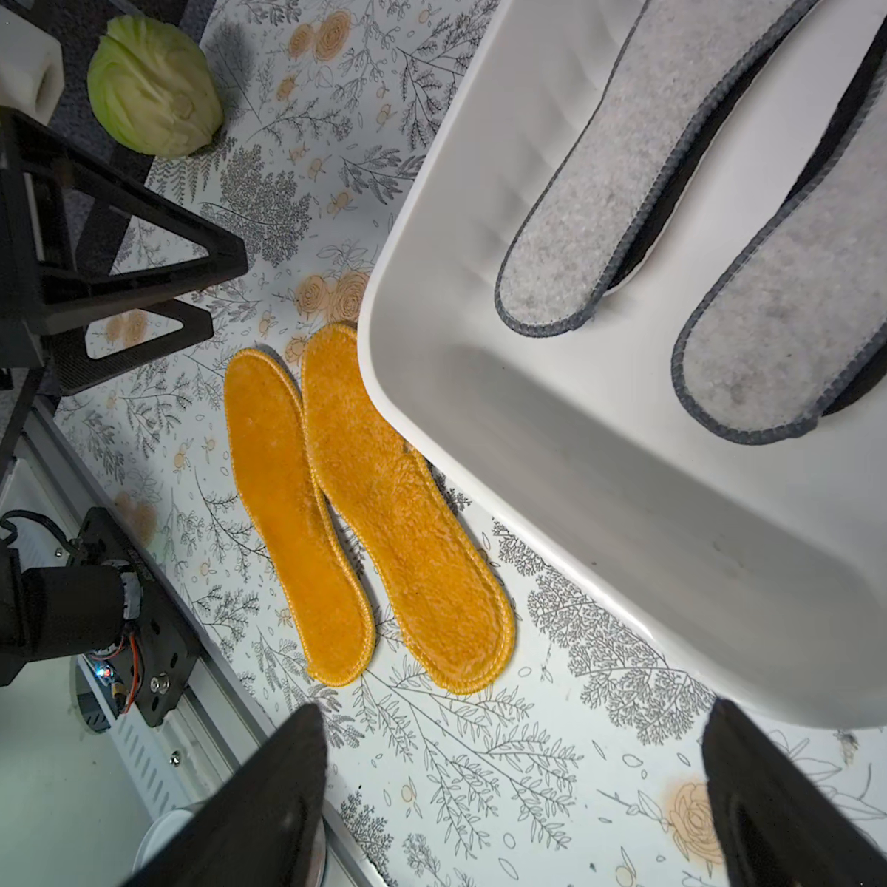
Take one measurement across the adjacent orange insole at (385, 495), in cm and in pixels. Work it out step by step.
Real size ≈ 23.2 cm
Edge pixels: (304, 354), (491, 681)
Size in pixels = √((491 − 304)² + (681 − 354)²) = 377 px
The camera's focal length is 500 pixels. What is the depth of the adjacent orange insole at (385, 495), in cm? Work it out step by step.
Depth = focal length × real size / size in pixels = 500 × 23.2 / 377 = 30.8 cm
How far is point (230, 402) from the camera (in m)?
0.376
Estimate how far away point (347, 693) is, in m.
0.295
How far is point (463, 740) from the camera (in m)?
0.256
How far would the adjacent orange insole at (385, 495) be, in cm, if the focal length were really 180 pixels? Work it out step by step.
Depth = focal length × real size / size in pixels = 180 × 23.2 / 377 = 11.1 cm
